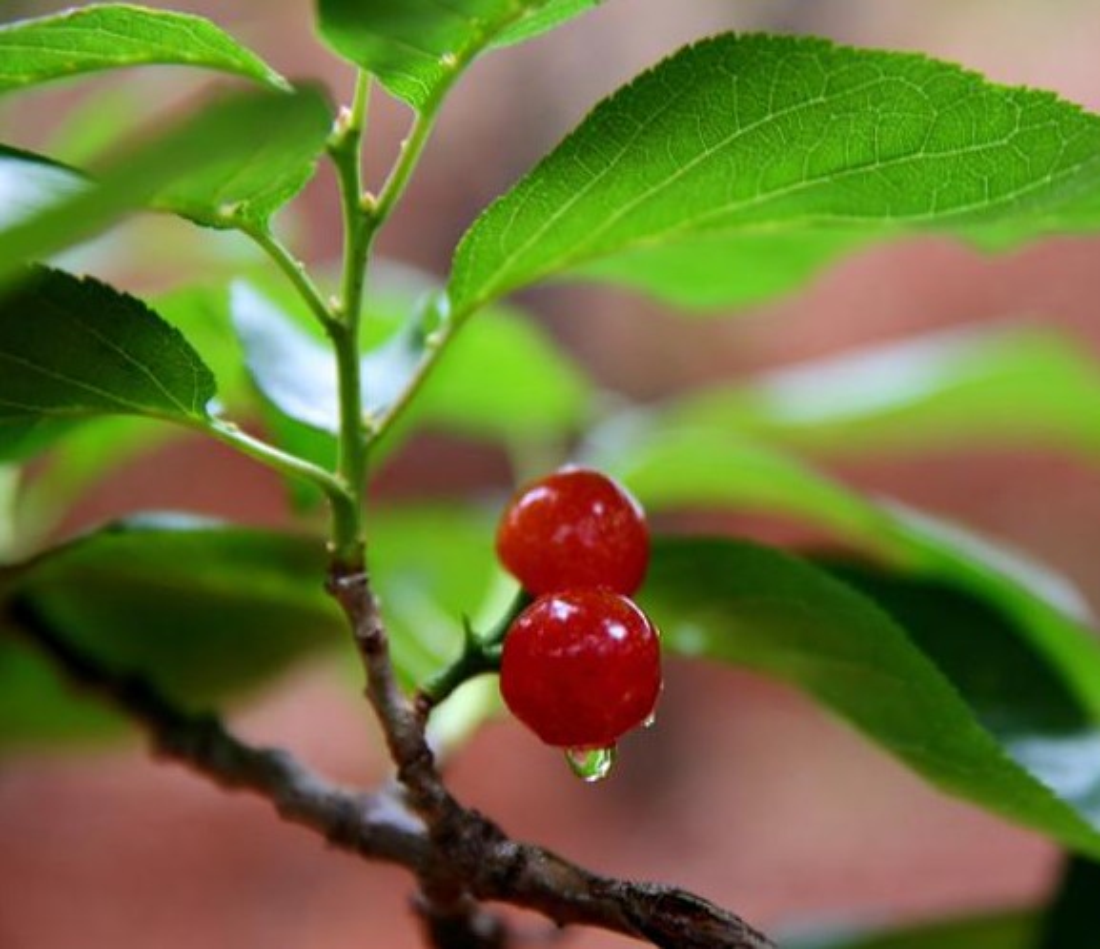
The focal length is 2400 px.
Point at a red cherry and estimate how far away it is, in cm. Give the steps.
Position in the image: (582, 667)
Opposite edges: (504, 700), (656, 635)
Apparent size = sqrt((656 - 504)^2 + (700 - 635)^2) = 165 px
Actual size ≈ 1.1 cm
Depth = focal length * actual size / apparent size = 2400 * 1.1 / 165 = 16.0 cm
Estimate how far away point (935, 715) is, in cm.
18.3
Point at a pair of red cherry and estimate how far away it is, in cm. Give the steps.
Position in the image: (580, 612)
Opposite edges: (572, 467), (588, 749)
Apparent size = sqrt((588 - 572)^2 + (749 - 467)^2) = 282 px
Actual size ≈ 1.9 cm
Depth = focal length * actual size / apparent size = 2400 * 1.9 / 282 = 16.2 cm
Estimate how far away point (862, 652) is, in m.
0.19
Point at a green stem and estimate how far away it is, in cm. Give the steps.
Position in the image: (349, 323)
Opposite edges: (349, 566), (361, 71)
Apparent size = sqrt((361 - 349)^2 + (566 - 71)^2) = 495 px
Actual size ≈ 3.6 cm
Depth = focal length * actual size / apparent size = 2400 * 3.6 / 495 = 17.5 cm
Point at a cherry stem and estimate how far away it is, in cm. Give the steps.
Position in the image: (469, 658)
Opposite edges: (418, 713), (530, 597)
Apparent size = sqrt((530 - 418)^2 + (713 - 597)^2) = 161 px
Actual size ≈ 1.1 cm
Depth = focal length * actual size / apparent size = 2400 * 1.1 / 161 = 16.4 cm
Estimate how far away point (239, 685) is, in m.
0.26
